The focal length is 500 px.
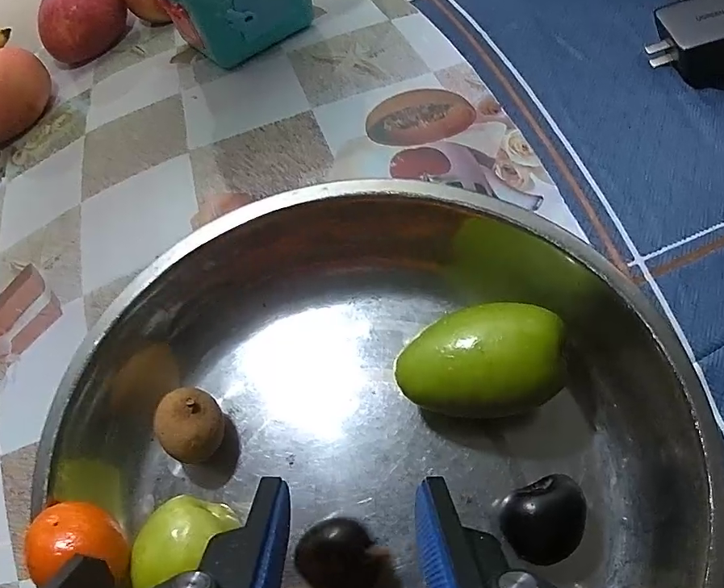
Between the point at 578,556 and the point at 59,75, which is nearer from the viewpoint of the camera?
the point at 578,556

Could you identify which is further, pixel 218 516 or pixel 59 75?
pixel 59 75

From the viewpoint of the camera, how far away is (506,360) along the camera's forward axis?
14.0 cm

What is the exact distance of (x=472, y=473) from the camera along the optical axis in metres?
0.159

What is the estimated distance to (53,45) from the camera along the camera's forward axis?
11.47 inches

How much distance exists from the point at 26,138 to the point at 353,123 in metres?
0.245

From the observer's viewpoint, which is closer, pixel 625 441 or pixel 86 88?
pixel 625 441

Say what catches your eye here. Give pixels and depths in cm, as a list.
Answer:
- small brown fruit (190, 424): 15.7 cm
- large green fruit (480, 360): 14.3 cm
- steel bowl (666, 392): 13.5 cm
- blue cloth (592, 93): 23.3 cm
- dark plum (344, 557): 13.3 cm
- black charger (710, 32): 20.1 cm

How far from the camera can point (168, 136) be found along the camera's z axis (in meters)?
0.252

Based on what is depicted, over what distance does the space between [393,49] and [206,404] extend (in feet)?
0.712

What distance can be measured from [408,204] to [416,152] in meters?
0.060

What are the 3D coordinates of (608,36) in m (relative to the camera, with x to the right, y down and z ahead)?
(0.154, -0.169, 0.256)

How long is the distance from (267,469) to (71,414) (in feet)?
0.253

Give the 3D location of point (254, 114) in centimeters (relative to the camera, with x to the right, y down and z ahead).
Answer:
(-5.6, -9.8, 25.0)

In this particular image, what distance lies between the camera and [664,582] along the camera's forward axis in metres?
0.116

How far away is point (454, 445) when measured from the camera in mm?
164

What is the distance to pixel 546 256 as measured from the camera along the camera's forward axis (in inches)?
6.31

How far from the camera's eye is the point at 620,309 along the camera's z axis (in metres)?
0.147
